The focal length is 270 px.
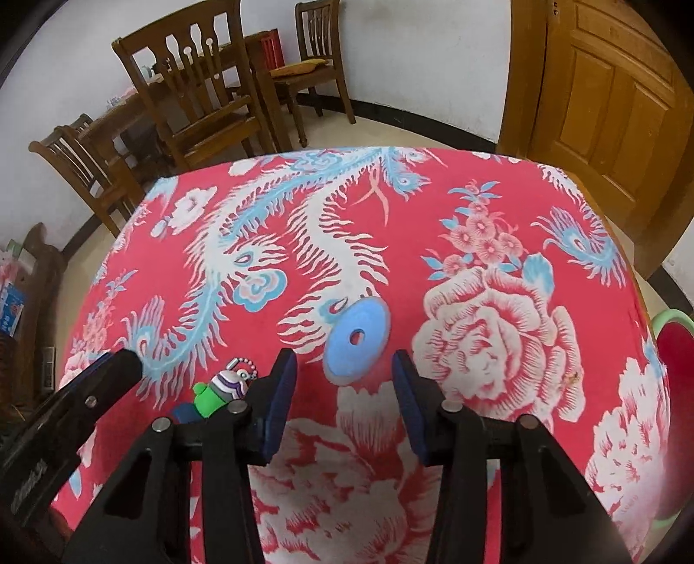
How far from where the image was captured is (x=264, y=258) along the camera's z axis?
0.185 meters

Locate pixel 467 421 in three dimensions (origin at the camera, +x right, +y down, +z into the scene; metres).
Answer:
(0.038, 0.041, 0.069)

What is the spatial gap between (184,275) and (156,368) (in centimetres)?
7.9

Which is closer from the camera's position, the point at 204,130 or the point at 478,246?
the point at 478,246

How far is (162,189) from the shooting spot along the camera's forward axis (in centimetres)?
28.9

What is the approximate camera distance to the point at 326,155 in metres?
0.252

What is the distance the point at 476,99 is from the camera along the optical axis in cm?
89.4

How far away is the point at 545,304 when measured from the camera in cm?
13.4

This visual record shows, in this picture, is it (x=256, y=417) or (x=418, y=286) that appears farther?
(x=418, y=286)

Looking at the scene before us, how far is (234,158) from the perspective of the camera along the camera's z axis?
1.410 m

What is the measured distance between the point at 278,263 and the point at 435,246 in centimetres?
10.8

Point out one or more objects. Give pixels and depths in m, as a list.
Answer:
- blue disc (357, 341): 0.142 m
- toy keychain (224, 388): 0.118 m

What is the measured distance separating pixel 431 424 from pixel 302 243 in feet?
0.488

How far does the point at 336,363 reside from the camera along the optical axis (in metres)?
0.137

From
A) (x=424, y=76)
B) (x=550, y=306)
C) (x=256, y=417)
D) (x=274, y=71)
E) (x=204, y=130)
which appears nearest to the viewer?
(x=256, y=417)

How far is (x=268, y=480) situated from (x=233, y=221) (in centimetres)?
19.9

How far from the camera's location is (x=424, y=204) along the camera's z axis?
0.194 meters

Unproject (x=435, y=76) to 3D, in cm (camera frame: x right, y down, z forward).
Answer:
(44.7, -104.1, 94.8)
